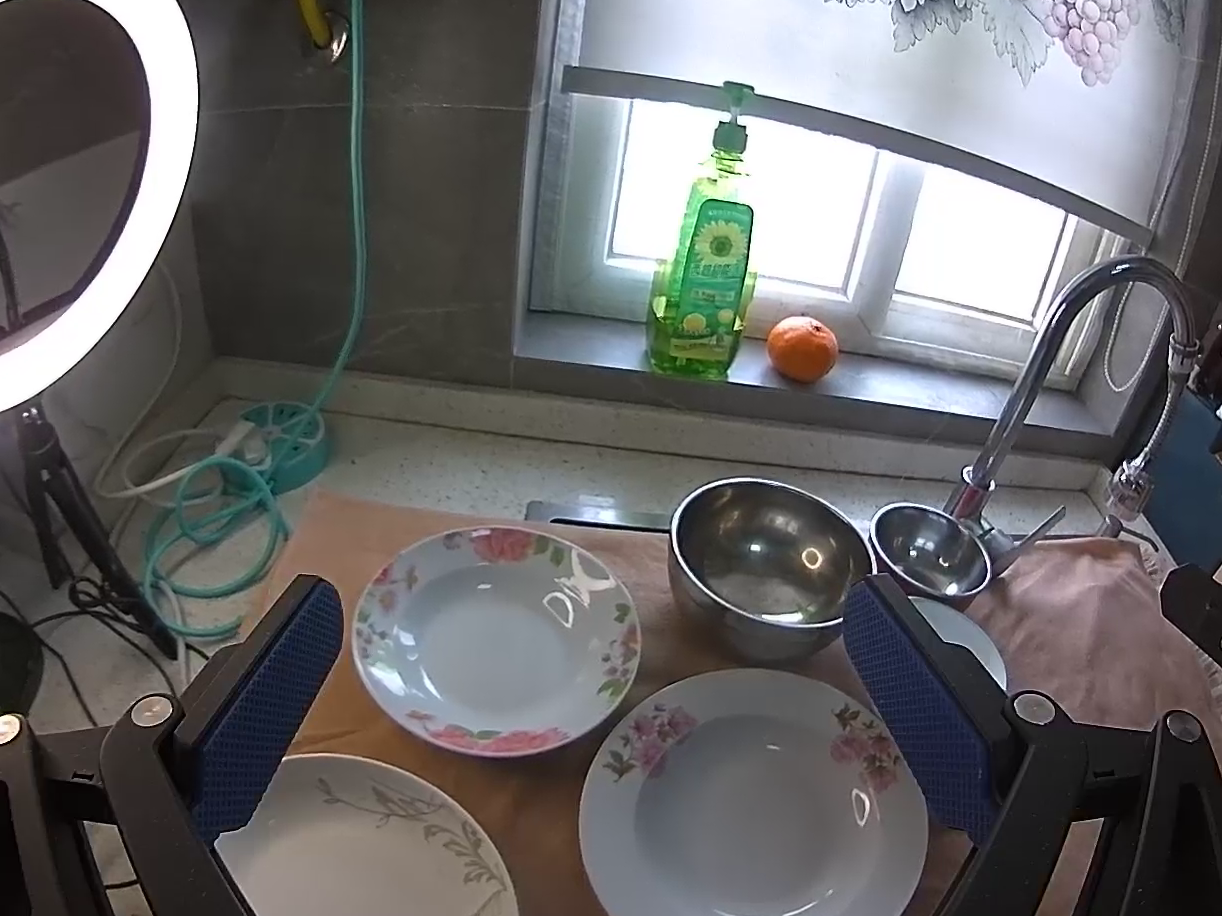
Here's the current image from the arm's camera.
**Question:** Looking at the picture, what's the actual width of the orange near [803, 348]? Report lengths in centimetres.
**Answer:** 7.4 centimetres.

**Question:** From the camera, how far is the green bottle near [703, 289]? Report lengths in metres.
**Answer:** 0.545 metres.

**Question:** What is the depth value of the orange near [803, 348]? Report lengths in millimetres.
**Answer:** 597 millimetres.

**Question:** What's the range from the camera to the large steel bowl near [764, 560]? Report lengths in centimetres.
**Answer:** 42.3 centimetres.

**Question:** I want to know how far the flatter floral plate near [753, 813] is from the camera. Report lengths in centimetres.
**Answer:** 28.6 centimetres.

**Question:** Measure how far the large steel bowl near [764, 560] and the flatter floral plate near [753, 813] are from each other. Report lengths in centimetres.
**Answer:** 18.5 centimetres.

